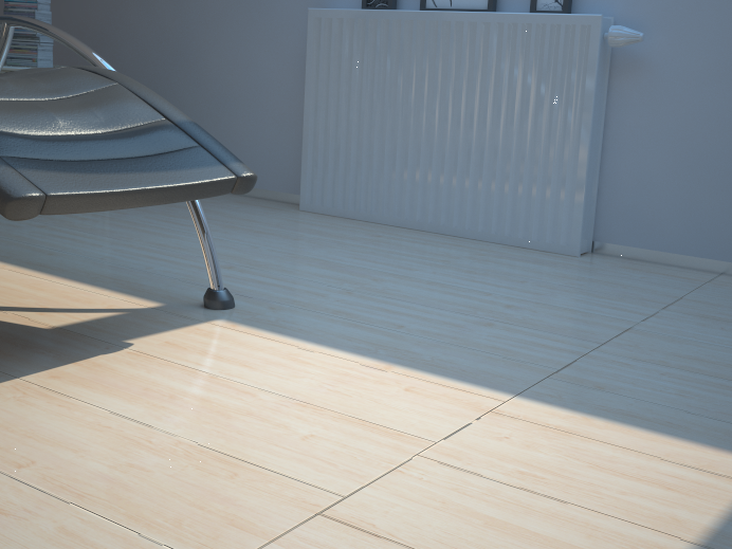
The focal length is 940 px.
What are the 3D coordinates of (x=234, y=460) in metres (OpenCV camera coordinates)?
(-0.20, 0.28, 1.42)

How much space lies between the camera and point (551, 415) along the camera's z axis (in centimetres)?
167

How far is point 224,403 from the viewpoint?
1648mm

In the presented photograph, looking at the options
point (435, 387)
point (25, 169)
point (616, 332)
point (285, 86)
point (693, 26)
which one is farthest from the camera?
point (285, 86)

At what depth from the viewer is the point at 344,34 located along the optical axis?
11.6 feet

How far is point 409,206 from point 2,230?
4.62 feet

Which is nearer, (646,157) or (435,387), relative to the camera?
(435,387)

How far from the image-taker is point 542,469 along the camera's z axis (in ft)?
4.74

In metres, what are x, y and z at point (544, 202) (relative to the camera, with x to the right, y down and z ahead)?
(0.61, -0.25, 3.18)

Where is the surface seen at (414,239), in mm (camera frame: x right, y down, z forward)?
(170, -123, 3294)

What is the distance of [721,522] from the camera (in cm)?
130

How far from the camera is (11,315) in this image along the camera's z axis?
2107mm

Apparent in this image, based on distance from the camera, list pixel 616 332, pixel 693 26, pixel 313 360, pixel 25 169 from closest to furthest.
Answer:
pixel 25 169 → pixel 313 360 → pixel 616 332 → pixel 693 26

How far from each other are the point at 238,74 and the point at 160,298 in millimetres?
1945

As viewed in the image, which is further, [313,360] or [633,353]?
[633,353]

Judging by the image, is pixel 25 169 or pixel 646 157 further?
pixel 646 157

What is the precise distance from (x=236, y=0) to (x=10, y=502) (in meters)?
3.09

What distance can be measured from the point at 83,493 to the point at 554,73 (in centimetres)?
227

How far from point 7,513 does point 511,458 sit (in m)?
0.73

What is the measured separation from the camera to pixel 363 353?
1.97 metres

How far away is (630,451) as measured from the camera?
60.2 inches

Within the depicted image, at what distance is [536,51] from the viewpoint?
3110mm

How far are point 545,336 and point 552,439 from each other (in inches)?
24.7
